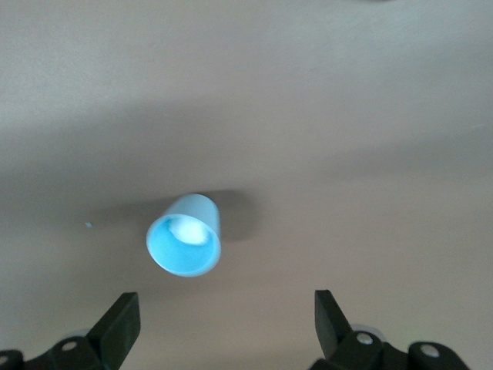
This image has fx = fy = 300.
fingertips → the sky-blue cup located at x=183, y=244 = 8.1 in
